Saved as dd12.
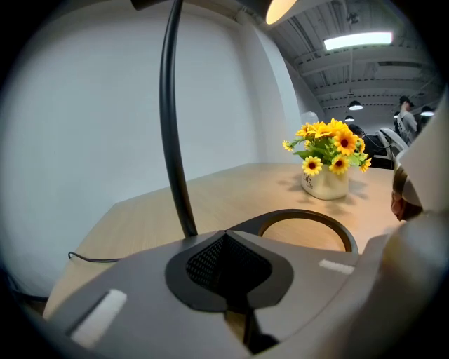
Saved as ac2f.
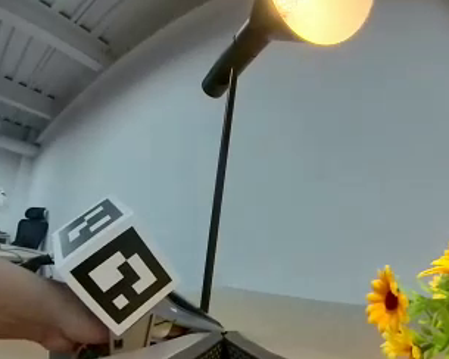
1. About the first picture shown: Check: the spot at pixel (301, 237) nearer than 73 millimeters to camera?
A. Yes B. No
B. No
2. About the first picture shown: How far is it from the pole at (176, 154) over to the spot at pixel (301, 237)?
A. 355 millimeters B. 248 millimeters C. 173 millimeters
C. 173 millimeters
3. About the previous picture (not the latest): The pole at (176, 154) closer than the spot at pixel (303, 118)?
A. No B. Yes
B. Yes
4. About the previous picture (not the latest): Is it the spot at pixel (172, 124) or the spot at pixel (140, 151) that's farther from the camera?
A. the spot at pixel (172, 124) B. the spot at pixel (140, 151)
B. the spot at pixel (140, 151)
